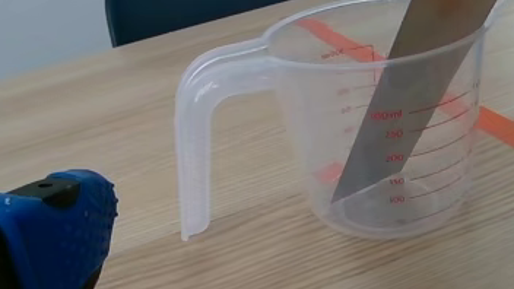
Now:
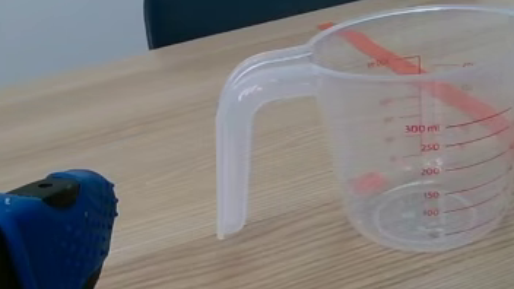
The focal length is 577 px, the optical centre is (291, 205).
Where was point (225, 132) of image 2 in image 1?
[185, 127]
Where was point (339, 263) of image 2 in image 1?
[306, 255]
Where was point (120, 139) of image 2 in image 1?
[83, 139]
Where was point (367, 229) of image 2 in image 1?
[332, 220]
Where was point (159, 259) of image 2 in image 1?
[125, 258]
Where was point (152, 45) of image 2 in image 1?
[115, 43]
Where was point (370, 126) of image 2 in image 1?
[328, 116]
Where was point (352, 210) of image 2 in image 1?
[317, 202]
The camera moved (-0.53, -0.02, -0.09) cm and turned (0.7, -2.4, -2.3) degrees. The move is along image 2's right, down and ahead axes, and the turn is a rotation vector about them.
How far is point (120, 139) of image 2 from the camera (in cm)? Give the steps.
Same point in image 1: (83, 139)
Lens distortion: small
With the camera's turn undone = (83, 139) rotated by (-0.7, 2.4, 2.3) degrees = (113, 139)
Parallax in x = 113 − 120 = -7 px, too small to triangulate
Depth by eye ≈ 42.2 cm
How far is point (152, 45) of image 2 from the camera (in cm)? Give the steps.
Same point in image 1: (115, 43)
Lens distortion: small
With the camera's turn undone = (115, 43) rotated by (-0.7, 2.4, 2.3) degrees = (148, 46)
Parallax in x = 148 − 152 = -4 px, too small to triangulate
Depth by eye ≈ 69.8 cm
